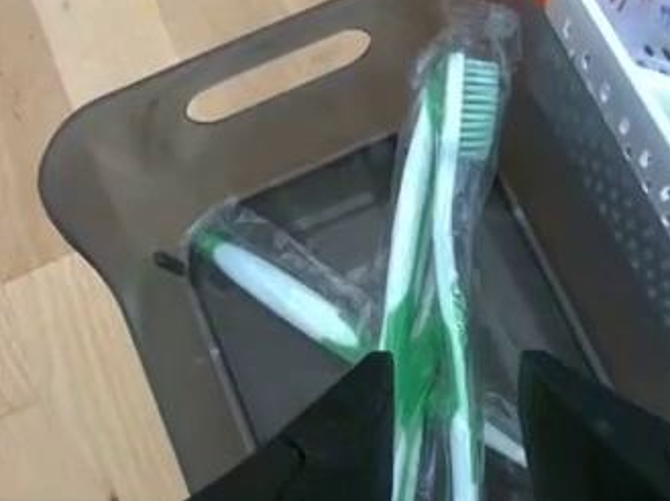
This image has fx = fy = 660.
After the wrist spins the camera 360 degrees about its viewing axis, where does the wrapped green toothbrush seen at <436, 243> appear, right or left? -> Right
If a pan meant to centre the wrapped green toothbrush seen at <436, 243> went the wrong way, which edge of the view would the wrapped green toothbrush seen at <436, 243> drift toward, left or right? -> Right
